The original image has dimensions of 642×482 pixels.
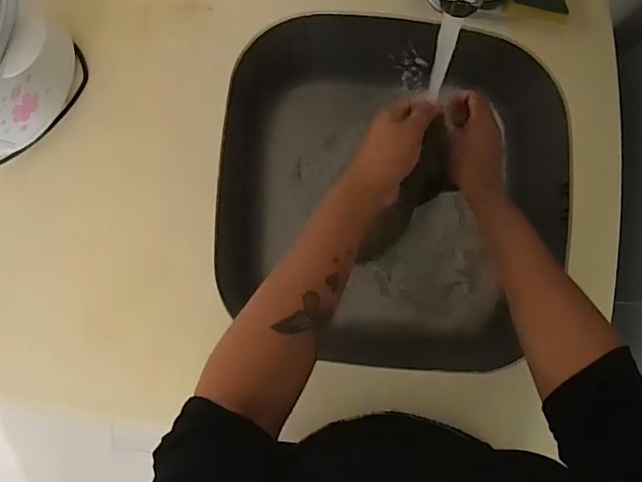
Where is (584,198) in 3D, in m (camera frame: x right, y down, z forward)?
(0.291, -0.056, 0.507)

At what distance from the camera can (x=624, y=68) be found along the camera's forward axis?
503 mm

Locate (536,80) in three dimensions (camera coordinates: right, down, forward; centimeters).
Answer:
(29.9, -22.9, 63.7)

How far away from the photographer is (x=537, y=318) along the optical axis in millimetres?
388

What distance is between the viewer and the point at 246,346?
1.141 feet

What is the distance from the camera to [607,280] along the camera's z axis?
1.638ft

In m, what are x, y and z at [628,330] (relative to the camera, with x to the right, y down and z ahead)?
(0.343, 0.084, 0.481)

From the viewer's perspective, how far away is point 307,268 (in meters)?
0.371

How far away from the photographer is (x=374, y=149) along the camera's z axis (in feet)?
1.359

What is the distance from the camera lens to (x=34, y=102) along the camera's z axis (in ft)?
1.446

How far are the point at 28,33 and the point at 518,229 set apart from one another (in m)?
0.465

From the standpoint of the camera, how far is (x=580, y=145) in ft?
1.676

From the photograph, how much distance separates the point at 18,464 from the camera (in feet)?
4.182
